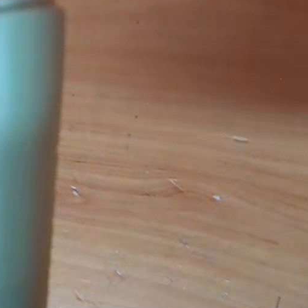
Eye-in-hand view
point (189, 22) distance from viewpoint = 0.18 metres
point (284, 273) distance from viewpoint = 0.18 metres
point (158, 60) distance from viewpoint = 0.18 metres
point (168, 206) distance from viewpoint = 0.19 metres
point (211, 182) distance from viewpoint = 0.18 metres
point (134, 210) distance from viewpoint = 0.19 metres
